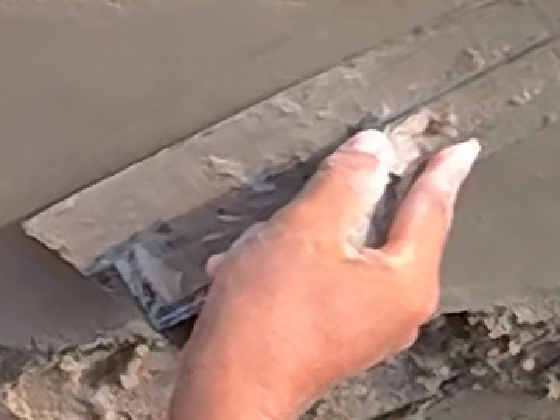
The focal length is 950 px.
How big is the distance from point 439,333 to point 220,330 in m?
0.271

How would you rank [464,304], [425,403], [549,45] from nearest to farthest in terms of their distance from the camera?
[549,45] → [464,304] → [425,403]

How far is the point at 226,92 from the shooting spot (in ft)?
1.217

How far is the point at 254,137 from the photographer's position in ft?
1.262

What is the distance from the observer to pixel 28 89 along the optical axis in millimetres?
359

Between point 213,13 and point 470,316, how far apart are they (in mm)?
271

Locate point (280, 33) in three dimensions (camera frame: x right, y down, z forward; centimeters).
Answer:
(0.0, -6.5, 35.3)

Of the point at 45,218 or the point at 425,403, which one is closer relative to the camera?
the point at 45,218

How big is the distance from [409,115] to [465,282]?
15.5cm

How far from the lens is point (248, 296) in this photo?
1.087 ft

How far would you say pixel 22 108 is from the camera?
0.366 meters

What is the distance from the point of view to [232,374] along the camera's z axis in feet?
1.064

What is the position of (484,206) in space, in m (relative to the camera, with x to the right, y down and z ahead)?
(0.096, -0.002, 0.452)

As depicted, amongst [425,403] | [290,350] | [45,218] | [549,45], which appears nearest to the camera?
[290,350]

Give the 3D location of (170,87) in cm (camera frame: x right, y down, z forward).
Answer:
(-4.2, -4.7, 36.4)

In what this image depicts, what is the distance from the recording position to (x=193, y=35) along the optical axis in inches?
13.62

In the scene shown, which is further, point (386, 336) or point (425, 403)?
point (425, 403)

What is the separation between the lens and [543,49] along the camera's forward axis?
366 mm

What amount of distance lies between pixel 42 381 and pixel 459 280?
0.250 meters

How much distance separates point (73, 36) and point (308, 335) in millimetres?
136

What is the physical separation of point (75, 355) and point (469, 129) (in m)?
0.267

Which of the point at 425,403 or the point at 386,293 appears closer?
the point at 386,293

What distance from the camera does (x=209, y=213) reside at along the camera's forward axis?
1.357 feet
